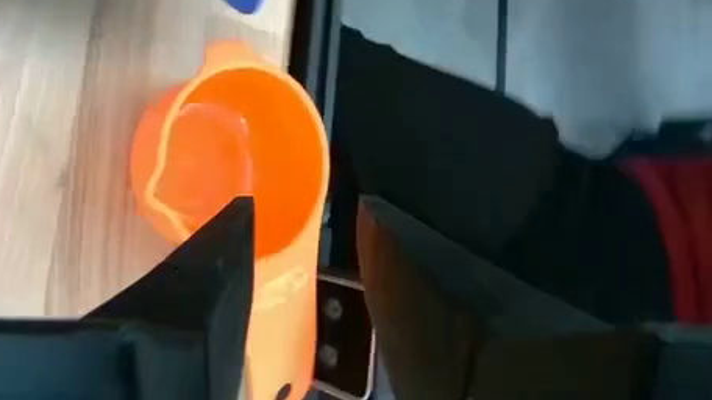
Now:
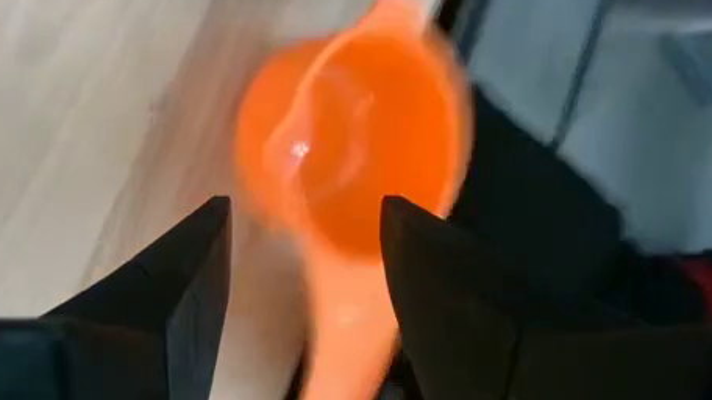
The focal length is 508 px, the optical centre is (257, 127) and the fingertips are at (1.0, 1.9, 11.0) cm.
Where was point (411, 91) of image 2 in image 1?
[274, 104]
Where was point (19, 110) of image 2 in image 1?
out of view
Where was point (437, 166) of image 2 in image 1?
[314, 156]
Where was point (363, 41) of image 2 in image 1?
[215, 78]
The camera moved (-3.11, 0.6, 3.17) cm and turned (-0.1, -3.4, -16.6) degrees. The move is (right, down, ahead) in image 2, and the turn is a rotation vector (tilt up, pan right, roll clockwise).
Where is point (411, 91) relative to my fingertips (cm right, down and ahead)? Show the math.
In image 1: (274, 104)
Lens distortion: small
Without the rotation = (274, 104) rotated by (0.1, 3.4, 16.6) degrees = (310, 113)
Disparity in x = 310 − 411 = -101 px
Pixels from centre = 310 − 257 = 53 px
Depth = (focal length × move right − pixels from centre × move ahead) / disparity = (508 × (-3.11) − 53 × 3.17) / (-101) = (-1579.88 − 168.01) / (-101) = -1747.89 / (-101) = 17.3 cm
Right of the camera = (x − centre x) × depth / focal length = (411 − 257) × 17.3 / 508 = 5.2 cm
Down from the camera = (y − centre y) × depth / focal length = (91 − 127) × 17.3 / 508 = -1.2 cm
Offset = (right, down, depth) − fingertips = (5.2, -1.2, 17.3) − (1.0, 1.9, 11.0) = (4.2, -3.1, 6.3) cm
Between the fingers? no
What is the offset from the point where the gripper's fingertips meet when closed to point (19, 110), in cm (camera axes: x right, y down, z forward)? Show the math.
In image 1: out of view, so can't triangulate
Estimated depth ≈ 12.7 cm
Right of the camera = (x − centre x) × depth / focal length = (19 − 257) × 12.7 / 508 = -6.0 cm
Down from the camera = (y − centre y) × depth / focal length = (110 − 127) × 12.7 / 508 = -0.4 cm
Offset = (right, down, depth) − fingertips = (-6.0, -0.4, 12.7) − (1.0, 1.9, 11.0) = (-7.0, -2.3, 1.7) cm
Between the fingers? no
